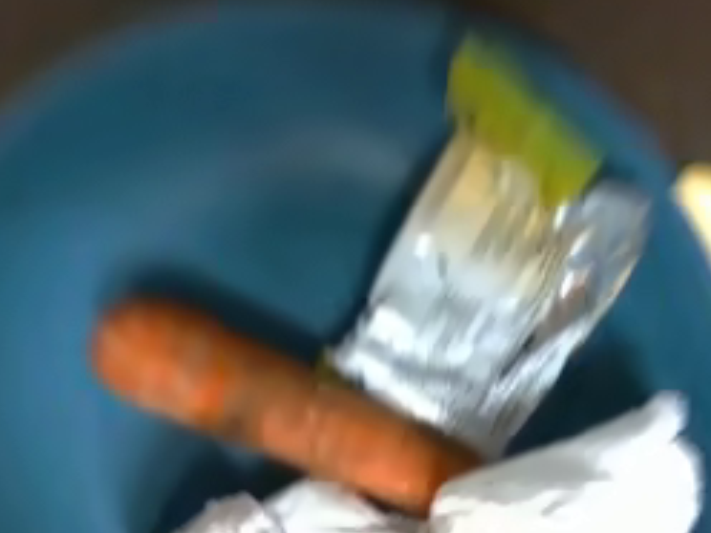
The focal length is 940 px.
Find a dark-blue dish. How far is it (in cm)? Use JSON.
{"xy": [30, 330], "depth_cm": 22.9}
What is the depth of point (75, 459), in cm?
23.7
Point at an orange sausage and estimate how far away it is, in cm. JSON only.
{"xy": [273, 399], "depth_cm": 22.7}
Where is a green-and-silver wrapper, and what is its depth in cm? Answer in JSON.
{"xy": [485, 285], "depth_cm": 24.5}
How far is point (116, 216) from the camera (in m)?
0.237
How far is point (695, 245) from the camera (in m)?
0.231
